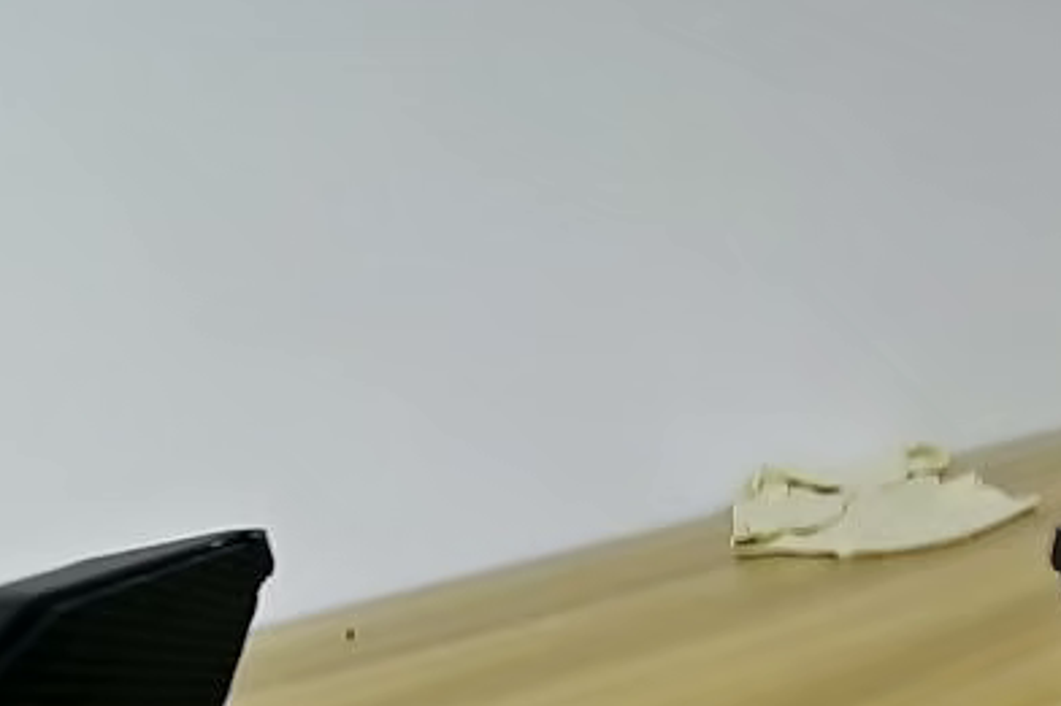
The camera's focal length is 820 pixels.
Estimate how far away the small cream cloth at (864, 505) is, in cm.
66.5
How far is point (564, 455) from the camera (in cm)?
68.1
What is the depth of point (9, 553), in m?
0.555
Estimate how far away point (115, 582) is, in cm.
7.0
